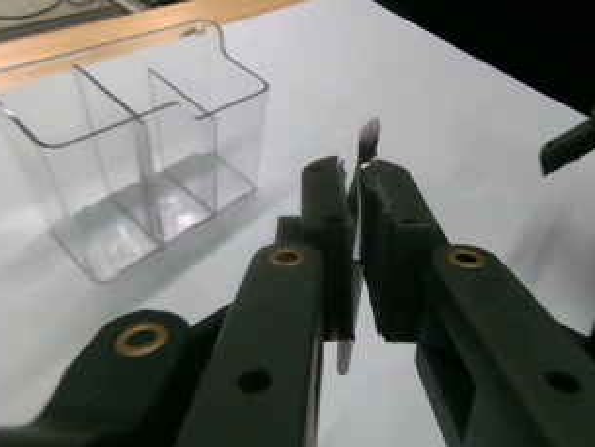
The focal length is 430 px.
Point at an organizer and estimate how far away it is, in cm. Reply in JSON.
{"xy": [131, 116], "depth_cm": 19.3}
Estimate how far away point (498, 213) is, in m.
0.36
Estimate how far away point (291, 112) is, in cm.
38.8
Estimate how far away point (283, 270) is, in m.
0.08
